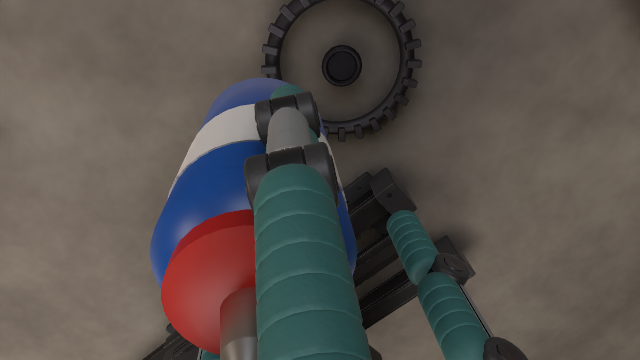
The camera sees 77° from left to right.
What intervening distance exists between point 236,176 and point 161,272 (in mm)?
40

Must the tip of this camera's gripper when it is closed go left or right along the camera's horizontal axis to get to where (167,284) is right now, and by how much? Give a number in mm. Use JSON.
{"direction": "left", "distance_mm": 40}

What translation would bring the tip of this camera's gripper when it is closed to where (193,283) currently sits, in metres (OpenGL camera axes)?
(-0.031, -0.014, 0.066)

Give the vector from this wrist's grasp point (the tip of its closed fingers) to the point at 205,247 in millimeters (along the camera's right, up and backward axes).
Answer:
(-28, -4, 68)

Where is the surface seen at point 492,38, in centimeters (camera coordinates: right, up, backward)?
(26.0, 21.3, -60.8)

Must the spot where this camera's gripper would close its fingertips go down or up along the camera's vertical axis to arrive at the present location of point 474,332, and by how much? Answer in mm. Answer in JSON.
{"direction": "down", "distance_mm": 35}

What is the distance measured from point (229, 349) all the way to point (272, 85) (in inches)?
5.47

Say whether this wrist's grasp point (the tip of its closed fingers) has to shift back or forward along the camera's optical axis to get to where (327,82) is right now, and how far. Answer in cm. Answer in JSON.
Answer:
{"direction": "forward", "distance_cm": 44.2}

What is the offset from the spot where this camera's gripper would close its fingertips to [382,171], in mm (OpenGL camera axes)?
(110, 29, -512)

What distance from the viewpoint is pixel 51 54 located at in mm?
564

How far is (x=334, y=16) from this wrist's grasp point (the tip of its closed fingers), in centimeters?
46.9

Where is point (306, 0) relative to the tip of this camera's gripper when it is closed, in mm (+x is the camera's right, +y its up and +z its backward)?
(-15, 250, -355)

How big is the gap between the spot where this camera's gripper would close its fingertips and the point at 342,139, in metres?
0.462

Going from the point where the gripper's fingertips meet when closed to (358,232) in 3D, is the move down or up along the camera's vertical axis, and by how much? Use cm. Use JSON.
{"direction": "down", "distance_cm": 7.8}

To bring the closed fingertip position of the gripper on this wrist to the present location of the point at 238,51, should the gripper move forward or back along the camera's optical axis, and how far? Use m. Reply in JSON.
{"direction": "forward", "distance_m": 0.409}

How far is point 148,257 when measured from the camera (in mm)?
742

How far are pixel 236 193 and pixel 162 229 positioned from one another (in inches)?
1.06

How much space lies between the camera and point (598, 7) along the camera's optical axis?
1.968 feet

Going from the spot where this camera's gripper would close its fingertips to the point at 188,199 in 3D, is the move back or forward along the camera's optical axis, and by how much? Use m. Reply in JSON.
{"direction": "back", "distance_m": 0.057}

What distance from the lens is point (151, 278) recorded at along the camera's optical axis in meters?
0.765
